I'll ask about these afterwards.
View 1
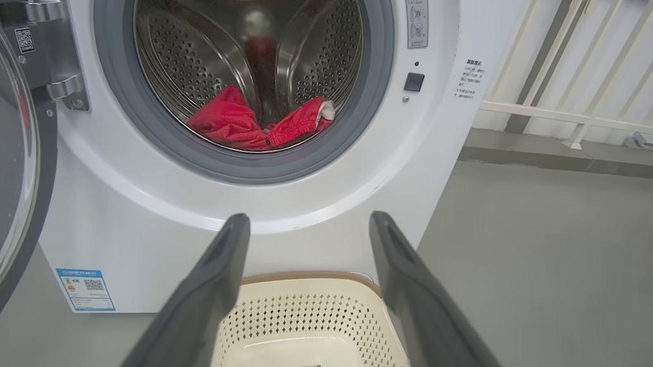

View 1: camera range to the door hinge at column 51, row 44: 29 cm
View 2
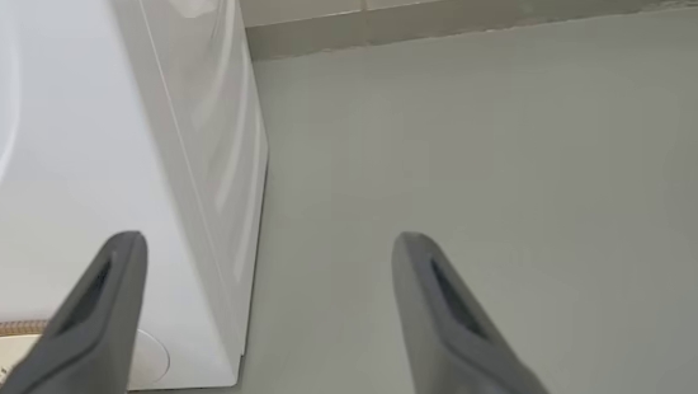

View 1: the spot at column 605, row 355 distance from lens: 71 cm
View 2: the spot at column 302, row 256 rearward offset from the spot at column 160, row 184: 34 cm
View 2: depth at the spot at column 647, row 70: 106 cm
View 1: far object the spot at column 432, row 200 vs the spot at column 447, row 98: the spot at column 432, row 200
